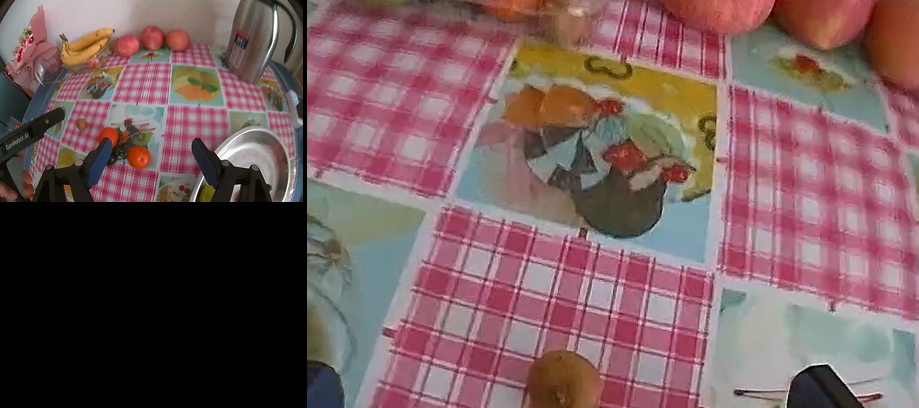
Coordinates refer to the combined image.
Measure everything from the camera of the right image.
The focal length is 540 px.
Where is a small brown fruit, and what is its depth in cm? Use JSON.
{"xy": [563, 385], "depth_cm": 17.5}
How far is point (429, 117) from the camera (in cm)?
25.1
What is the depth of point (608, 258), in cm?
22.7
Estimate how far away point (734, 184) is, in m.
0.26
